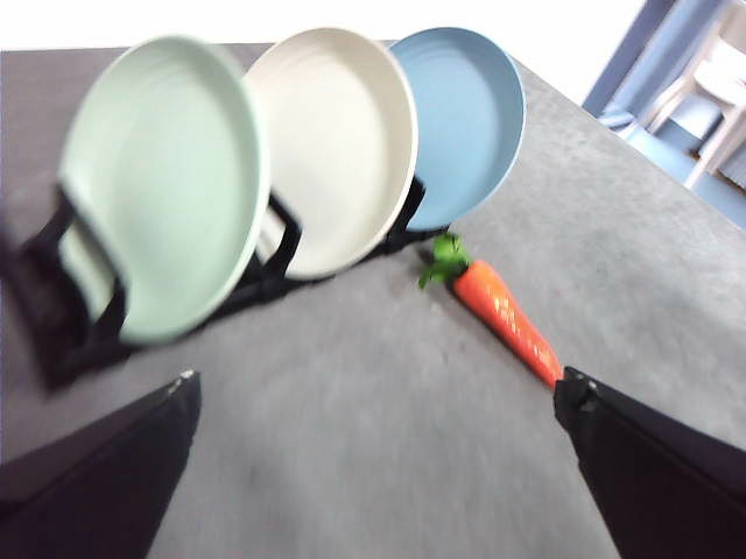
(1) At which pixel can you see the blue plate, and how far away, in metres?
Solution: <466, 115>, 0.527 metres
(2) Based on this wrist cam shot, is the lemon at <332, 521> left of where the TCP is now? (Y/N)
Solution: I can't find the lemon in this picture.
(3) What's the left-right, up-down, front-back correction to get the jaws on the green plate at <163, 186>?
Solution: Shift 0.157 metres left, 0.001 metres up and 0.267 metres forward.
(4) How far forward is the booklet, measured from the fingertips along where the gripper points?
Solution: This image doesn't seem to have a booklet in it.
